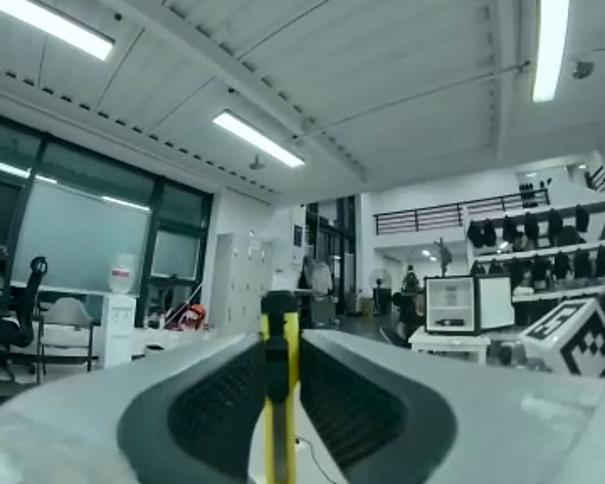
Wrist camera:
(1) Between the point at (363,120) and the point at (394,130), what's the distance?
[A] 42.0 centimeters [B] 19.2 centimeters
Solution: [A]
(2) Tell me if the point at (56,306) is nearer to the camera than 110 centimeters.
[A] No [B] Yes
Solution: [A]
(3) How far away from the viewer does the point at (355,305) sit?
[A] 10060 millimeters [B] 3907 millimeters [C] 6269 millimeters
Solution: [C]
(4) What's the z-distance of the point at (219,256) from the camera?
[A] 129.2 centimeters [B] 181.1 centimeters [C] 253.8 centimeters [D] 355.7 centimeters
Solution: [D]
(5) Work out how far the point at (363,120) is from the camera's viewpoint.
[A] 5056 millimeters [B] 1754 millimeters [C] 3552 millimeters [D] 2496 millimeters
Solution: [D]
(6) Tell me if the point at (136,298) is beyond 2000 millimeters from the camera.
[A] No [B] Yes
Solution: [B]
